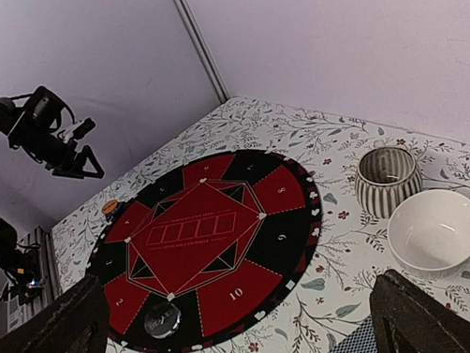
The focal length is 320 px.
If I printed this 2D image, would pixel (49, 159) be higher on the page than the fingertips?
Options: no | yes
yes
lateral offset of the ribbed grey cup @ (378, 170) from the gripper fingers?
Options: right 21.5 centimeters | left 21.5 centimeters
right 21.5 centimeters
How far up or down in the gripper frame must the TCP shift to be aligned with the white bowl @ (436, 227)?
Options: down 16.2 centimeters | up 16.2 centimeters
down 16.2 centimeters
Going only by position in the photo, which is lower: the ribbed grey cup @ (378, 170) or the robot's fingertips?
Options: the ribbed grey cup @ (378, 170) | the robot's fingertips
the robot's fingertips
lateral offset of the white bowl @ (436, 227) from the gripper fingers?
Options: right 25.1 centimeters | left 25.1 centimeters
right 25.1 centimeters
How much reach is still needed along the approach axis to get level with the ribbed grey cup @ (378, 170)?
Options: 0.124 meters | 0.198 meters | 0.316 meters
0.316 meters
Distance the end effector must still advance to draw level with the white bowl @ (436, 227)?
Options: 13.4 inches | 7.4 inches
7.4 inches
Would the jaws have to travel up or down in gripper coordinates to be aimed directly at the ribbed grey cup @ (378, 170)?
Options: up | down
down
